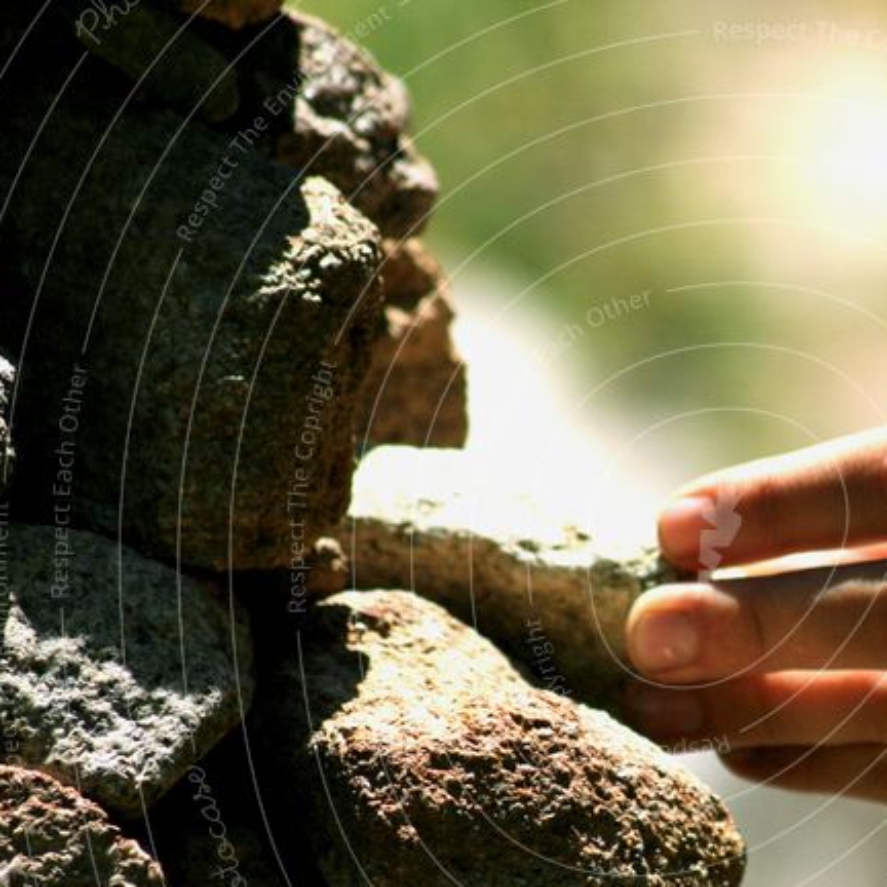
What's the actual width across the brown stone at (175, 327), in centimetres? I'd put it at 9.1 cm.
